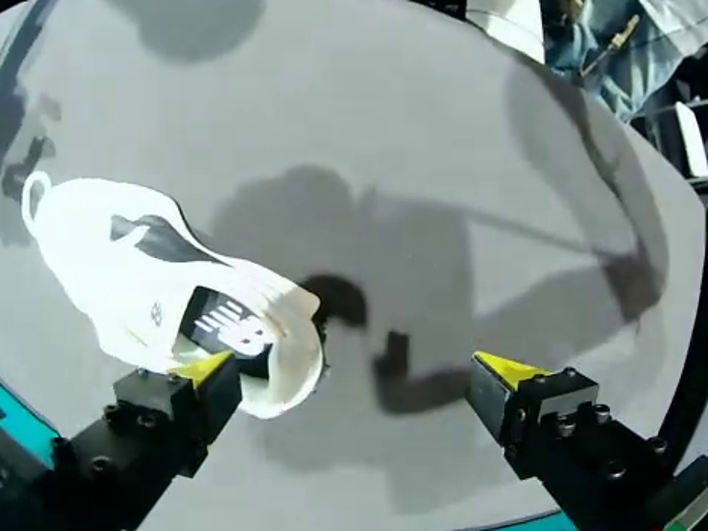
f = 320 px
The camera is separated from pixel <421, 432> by 11.4 in.
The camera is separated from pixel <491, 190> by 11.3 in.
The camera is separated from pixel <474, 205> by 11.2 in.
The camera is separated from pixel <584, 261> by 12.1 in.
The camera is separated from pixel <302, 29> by 10.0 in.
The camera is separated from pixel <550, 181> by 11.6 in.
